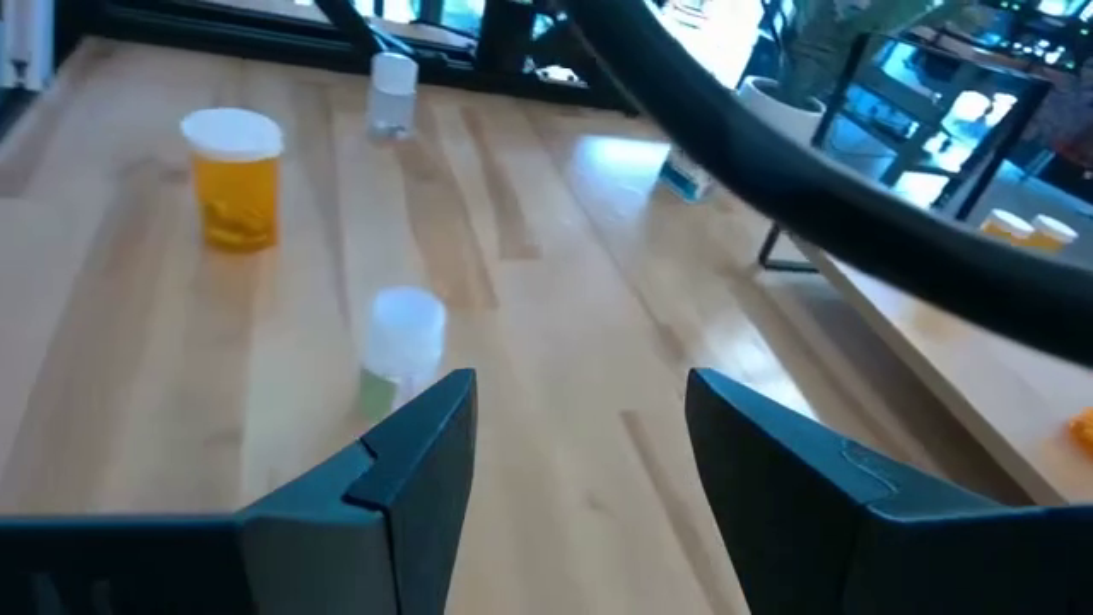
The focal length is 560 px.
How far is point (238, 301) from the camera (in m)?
0.291
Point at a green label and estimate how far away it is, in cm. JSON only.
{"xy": [378, 393], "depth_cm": 24.2}
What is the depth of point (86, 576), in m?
0.034
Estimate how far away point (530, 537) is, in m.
0.237
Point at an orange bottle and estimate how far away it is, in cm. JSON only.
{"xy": [234, 176], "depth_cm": 29.0}
